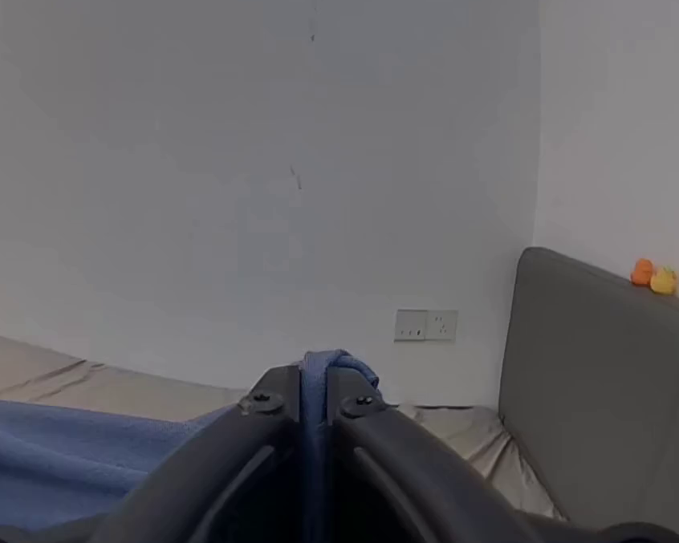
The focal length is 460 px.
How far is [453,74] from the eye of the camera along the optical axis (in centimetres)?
114.3

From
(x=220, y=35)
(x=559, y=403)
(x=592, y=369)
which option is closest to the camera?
(x=592, y=369)

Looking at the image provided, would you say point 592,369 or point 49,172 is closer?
point 592,369

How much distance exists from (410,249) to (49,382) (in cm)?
112.0

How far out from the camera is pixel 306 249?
4.051 ft

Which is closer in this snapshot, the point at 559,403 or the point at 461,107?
the point at 559,403

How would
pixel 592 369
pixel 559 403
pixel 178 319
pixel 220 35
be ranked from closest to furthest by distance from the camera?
pixel 592 369 < pixel 559 403 < pixel 220 35 < pixel 178 319

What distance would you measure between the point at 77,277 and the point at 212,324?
0.454 metres

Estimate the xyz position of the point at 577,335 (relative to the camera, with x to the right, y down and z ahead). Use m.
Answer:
(0.475, 0.145, 0.844)

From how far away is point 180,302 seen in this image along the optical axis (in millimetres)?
1267

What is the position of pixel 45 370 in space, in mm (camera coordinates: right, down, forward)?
(-893, 348, 1213)

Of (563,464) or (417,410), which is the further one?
(417,410)

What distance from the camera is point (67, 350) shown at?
1306mm

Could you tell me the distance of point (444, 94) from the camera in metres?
1.153

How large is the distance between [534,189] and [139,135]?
44.85 inches

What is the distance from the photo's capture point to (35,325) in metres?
1.293

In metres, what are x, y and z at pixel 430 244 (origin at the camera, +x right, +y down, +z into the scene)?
(0.248, -0.070, 1.228)

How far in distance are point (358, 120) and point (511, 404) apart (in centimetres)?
87.0

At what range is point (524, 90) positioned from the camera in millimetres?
1145

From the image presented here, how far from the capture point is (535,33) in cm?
111.3

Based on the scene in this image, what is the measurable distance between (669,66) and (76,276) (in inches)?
62.11

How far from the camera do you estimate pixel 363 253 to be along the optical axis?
123.5 cm

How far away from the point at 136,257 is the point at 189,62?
588 millimetres
